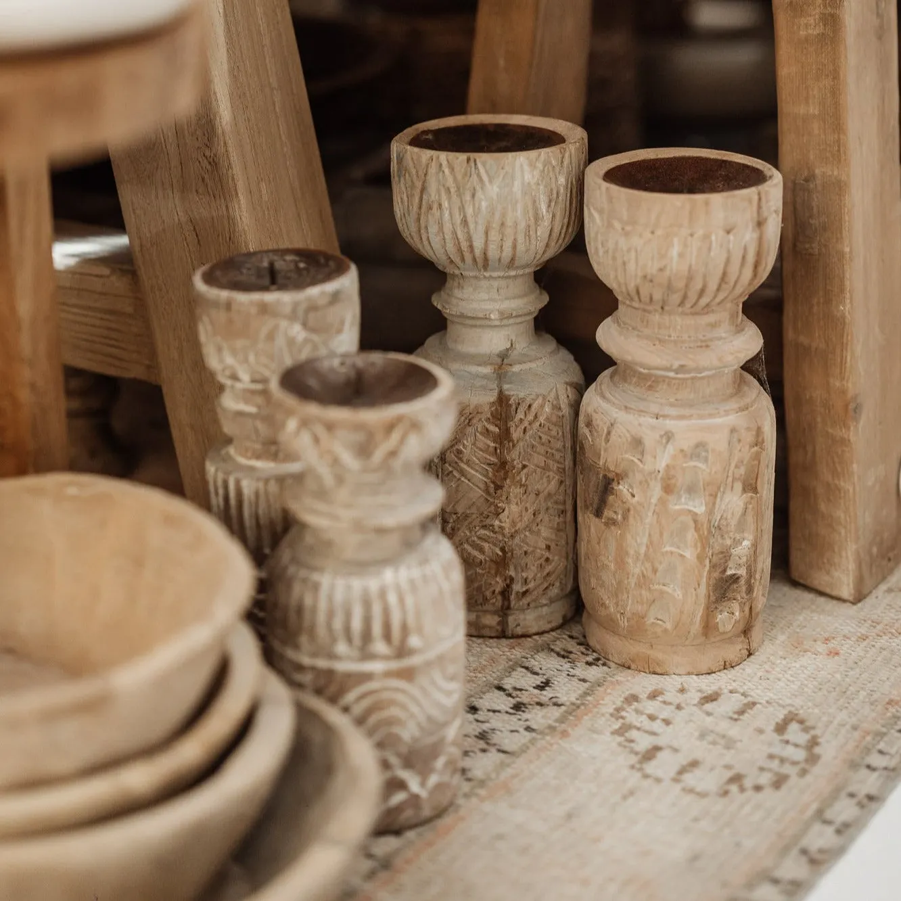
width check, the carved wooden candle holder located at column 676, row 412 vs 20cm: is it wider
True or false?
False.
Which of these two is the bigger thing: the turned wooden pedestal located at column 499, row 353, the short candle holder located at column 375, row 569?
The turned wooden pedestal.
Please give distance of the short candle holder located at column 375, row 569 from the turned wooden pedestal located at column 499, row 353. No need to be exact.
Approx. 22cm.
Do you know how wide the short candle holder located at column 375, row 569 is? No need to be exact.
Approx. 8cm.
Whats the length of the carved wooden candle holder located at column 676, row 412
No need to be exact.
Approx. 26cm.
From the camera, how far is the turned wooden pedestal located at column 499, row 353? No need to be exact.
Approx. 108cm.
